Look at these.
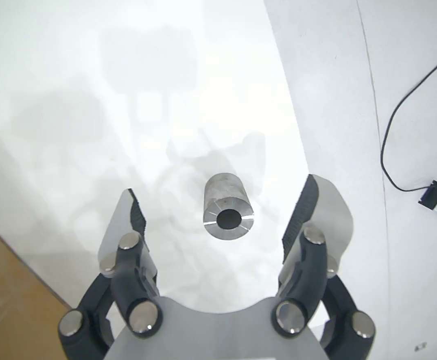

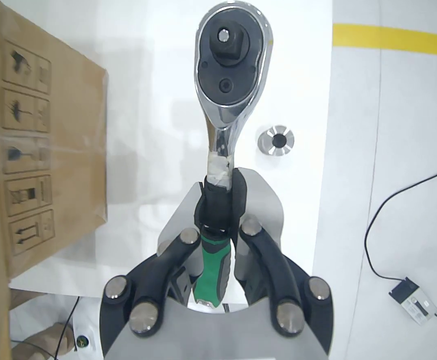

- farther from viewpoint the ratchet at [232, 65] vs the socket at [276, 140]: the socket
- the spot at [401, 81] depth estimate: 858 millimetres
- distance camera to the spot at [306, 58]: 267 millimetres
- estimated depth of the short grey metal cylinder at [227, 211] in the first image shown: 143 millimetres
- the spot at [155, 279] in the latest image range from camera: 70 millimetres
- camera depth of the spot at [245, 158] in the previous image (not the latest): 178 millimetres
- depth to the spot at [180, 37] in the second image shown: 273 millimetres
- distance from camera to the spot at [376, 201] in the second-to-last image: 924 millimetres
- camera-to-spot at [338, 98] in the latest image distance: 886 millimetres
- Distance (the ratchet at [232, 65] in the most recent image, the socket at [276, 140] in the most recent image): 179 millimetres
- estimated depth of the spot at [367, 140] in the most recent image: 894 millimetres
